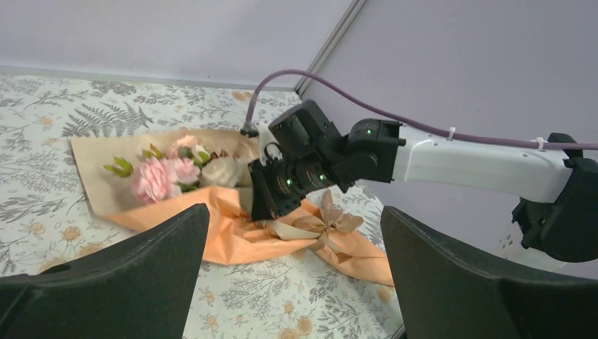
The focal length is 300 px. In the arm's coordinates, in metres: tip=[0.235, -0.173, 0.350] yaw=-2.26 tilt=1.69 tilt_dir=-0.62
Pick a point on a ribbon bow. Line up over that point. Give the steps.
Ribbon bow: at (310, 227)
Going straight down, the gripper lands: below the picture
Error right in the picture ≈ 0.198 m
Error up in the picture ≈ 0.259 m
Picture right, in the arm's axes = (cos(yaw), sin(yaw)) = (cos(-2.26), sin(-2.26)) = (-0.636, -0.772)
Picture up, in the arm's axes = (-sin(yaw), cos(yaw)) = (0.772, -0.636)
Move = error right × picture right + error up × picture up = 0.198 × (-0.636, -0.772) + 0.259 × (0.772, -0.636) = (0.074, -0.318) m
Target = tip + move = (0.235, -0.173) + (0.074, -0.318) = (0.309, -0.491) m
Length of the move = √(0.074² + (-0.318)²) = 0.326 m
Lined up before moving (within 0.02 m)? 0.326 ≥ 0.02, so no
